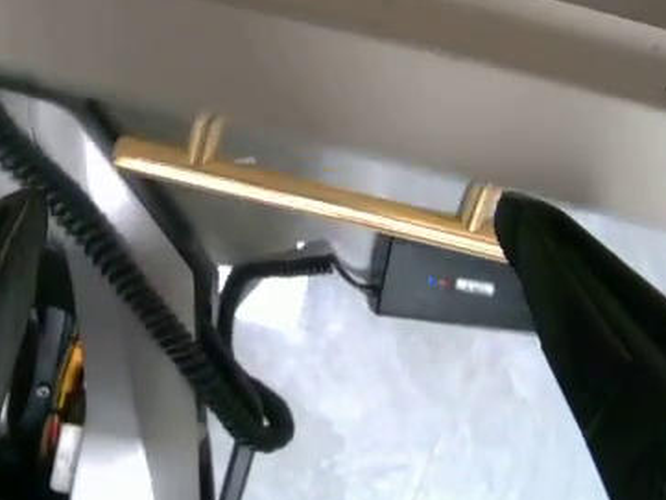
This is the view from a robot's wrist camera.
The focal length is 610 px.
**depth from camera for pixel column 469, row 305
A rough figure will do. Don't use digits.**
Seventy-two centimetres

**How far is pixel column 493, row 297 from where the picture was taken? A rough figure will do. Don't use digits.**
Seventy-two centimetres

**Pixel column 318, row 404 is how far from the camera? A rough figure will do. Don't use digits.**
Seventy-three centimetres

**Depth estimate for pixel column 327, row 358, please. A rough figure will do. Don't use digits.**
Seventy-two centimetres

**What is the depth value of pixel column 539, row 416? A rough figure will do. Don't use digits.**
Seventy-nine centimetres

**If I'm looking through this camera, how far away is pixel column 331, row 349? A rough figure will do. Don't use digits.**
Seventy-two centimetres

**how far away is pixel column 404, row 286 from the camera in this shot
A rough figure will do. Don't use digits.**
Seventy-one centimetres

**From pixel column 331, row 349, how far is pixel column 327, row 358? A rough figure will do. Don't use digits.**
One centimetre

